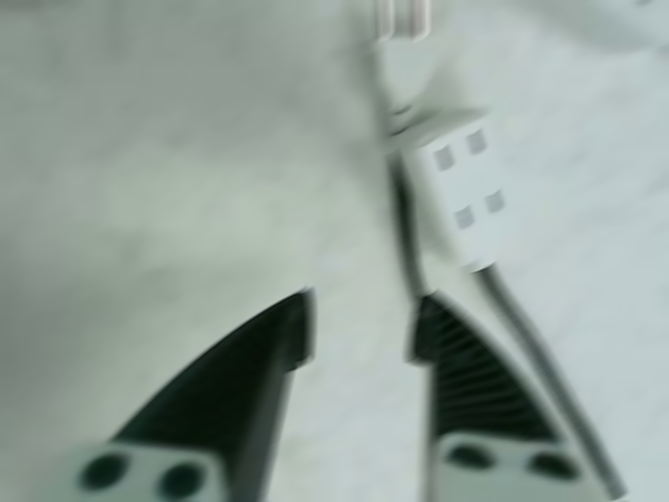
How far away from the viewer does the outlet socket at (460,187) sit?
It's 151 millimetres away.
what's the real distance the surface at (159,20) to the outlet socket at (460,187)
Estimated: 114 millimetres.
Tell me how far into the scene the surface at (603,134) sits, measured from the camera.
That's 177 millimetres.
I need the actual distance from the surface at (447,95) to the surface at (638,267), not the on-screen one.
102 millimetres
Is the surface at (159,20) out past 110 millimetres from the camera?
yes
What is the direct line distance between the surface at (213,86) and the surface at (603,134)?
Looks like 143 millimetres.
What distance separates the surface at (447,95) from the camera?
Somewhere near 170 millimetres.
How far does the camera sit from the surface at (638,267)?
The depth is 187 millimetres.
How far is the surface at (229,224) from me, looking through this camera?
Close to 171 millimetres.
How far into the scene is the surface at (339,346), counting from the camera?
Estimated at 184 millimetres.
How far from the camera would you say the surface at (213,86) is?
Estimated at 163 millimetres.
